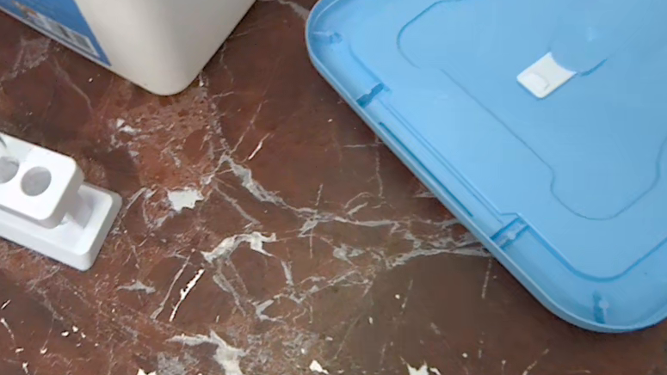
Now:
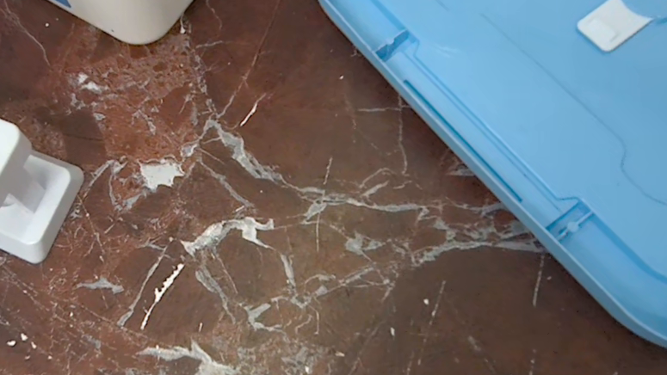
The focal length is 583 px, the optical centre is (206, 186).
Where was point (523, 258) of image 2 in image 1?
[474, 261]
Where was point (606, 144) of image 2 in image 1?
[539, 171]
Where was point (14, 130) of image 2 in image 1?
[71, 162]
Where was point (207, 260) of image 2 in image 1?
[223, 266]
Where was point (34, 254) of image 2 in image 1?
[83, 262]
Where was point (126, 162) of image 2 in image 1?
[156, 189]
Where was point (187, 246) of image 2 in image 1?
[206, 255]
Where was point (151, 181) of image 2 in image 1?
[176, 204]
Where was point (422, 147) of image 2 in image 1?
[394, 175]
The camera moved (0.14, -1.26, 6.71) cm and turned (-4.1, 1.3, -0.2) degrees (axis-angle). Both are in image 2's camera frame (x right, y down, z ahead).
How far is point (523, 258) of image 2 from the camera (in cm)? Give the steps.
Same point in image 1: (474, 261)
Lens distortion: small
Corrected for the turn = (474, 261) rotated by (4.1, -1.3, 0.2) degrees = (456, 219)
Parallax in x = 456 - 523 = -67 px
Pixels from centre = 456 - 206 = 250 px
Depth = (focal length × move right - pixels from centre × move ahead) / parallax = (583 × 0.14 - 250 × 6.71) / (-67) = (81.62 - 1677.5) / (-67) = -1595.88 / (-67) = 23.8 cm
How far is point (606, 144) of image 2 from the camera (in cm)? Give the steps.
Same point in image 1: (539, 171)
Lens distortion: small
Corrected for the turn = (539, 171) rotated by (4.1, -1.3, 0.2) degrees = (523, 131)
Parallax in x = 523 - 606 = -83 px
Pixels from centre = 523 - 206 = 317 px
Depth = (focal length × move right - pixels from centre × move ahead) / parallax = (583 × 0.14 - 317 × 6.71) / (-83) = (81.62 - 2127.07) / (-83) = -2045.45 / (-83) = 24.6 cm
